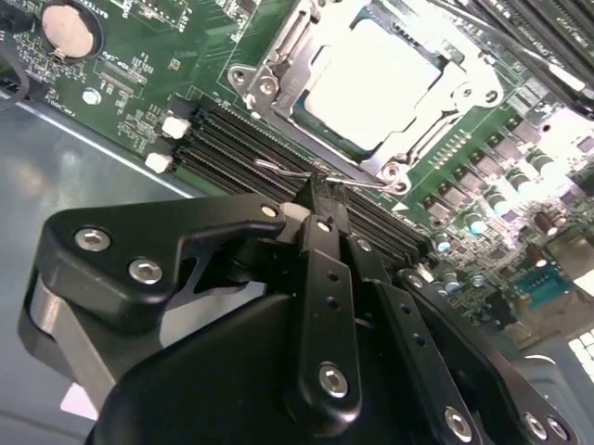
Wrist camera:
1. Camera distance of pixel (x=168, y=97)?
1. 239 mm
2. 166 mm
2
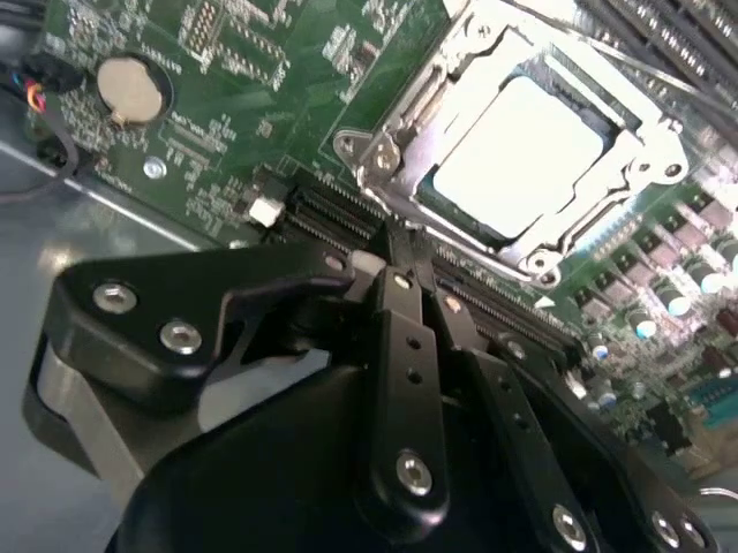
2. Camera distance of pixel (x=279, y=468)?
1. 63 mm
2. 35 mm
1
